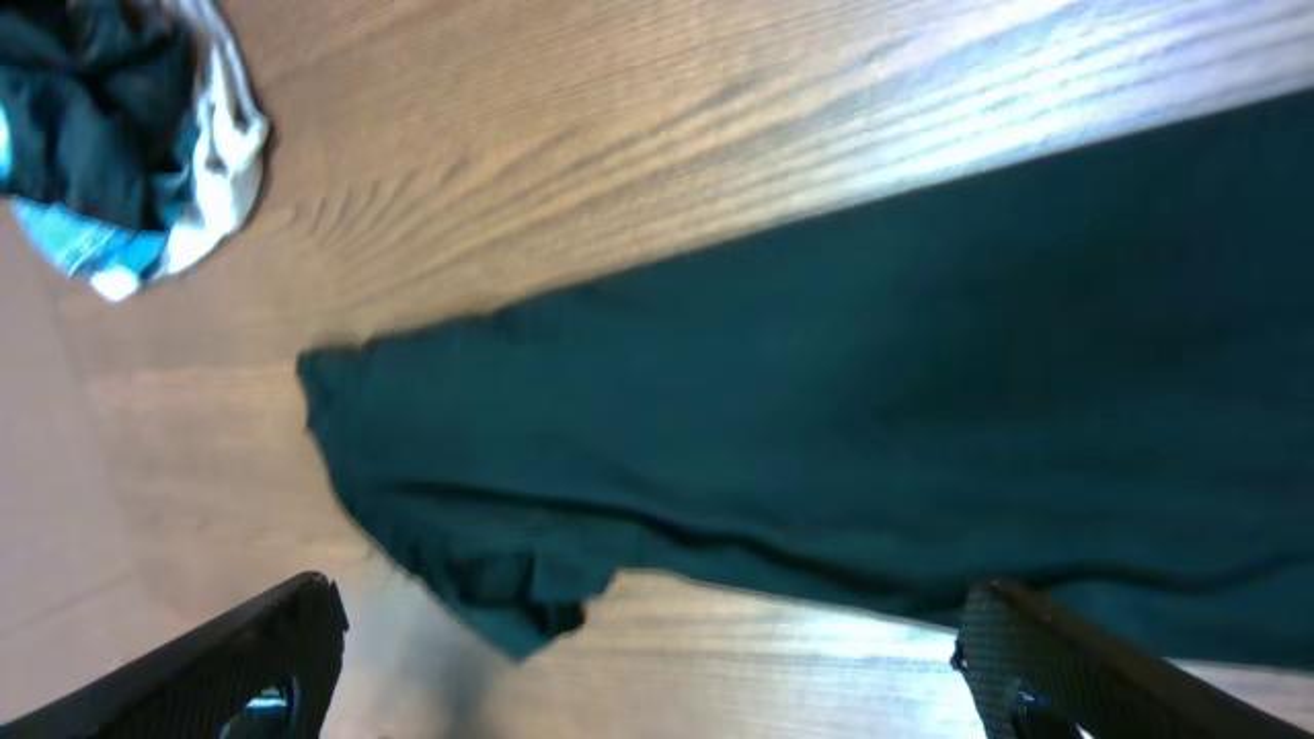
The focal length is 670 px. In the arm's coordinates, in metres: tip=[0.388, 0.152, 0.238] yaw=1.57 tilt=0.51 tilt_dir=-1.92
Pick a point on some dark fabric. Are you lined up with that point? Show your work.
Dark fabric: at (941, 391)
Where the gripper would land: (902, 321)
Error right in the image ~ 0.020 m
Error up in the image ~ -0.031 m
Image right, in the arm's axes = (cos(yaw), sin(yaw)) = (cos(1.57), sin(1.57)) = (0.001, 1.000)
Image up, in the arm's axes = (-sin(yaw), cos(yaw)) = (-1.000, 0.001)
Move = error right * image right + error up * image up = 0.020 * (0.001, 1.000) + (-0.031) * (-1.000, 0.001) = (0.031, 0.020) m
Goal = tip + move = (0.388, 0.152) + (0.031, 0.020) = (0.419, 0.172) m
Distance to move = sqrt(0.031**2 + 0.020**2) = 0.037 m
Lined up (within 0.02 m)? 0.037 >= 0.02, so no
